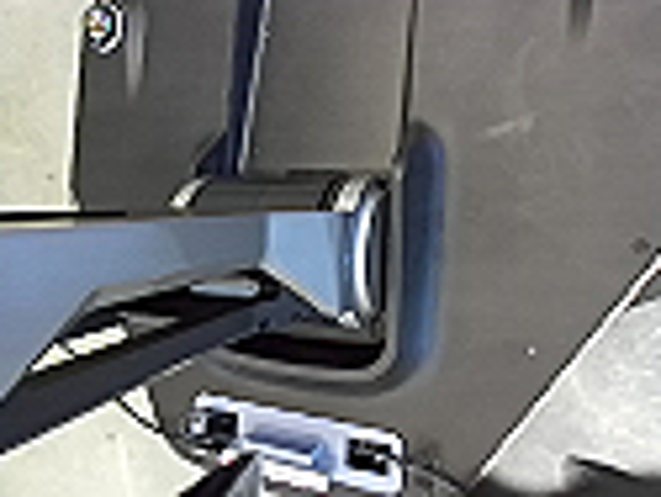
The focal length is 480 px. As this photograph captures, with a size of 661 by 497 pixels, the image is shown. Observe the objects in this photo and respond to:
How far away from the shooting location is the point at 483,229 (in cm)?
37.2

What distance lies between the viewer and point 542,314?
13.88 inches

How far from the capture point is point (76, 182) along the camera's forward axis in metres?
0.583

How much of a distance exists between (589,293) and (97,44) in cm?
57.9

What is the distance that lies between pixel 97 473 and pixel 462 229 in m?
0.902

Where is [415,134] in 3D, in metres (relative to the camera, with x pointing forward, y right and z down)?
(0.398, 0.071, -0.095)

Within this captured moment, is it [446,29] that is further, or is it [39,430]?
[446,29]

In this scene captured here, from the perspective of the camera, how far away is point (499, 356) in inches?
14.20

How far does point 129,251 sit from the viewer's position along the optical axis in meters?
0.171

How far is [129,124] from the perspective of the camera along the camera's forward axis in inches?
21.64

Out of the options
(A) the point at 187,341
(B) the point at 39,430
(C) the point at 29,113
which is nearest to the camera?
(B) the point at 39,430

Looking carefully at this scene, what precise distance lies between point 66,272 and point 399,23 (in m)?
0.405

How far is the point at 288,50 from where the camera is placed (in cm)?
50.9

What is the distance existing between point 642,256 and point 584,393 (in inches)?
14.48

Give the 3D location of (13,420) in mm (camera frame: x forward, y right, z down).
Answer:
(150, -97, 53)

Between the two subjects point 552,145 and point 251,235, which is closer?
point 251,235

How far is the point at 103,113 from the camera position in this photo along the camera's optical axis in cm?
56.9

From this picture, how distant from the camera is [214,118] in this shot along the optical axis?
499 millimetres

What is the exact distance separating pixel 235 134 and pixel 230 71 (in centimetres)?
6.4

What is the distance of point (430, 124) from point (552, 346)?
199 mm

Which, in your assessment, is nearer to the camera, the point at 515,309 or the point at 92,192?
the point at 515,309

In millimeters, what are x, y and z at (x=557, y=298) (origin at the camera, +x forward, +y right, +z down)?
(350, 169, 37)

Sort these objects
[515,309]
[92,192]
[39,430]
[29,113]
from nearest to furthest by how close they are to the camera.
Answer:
[39,430]
[515,309]
[92,192]
[29,113]
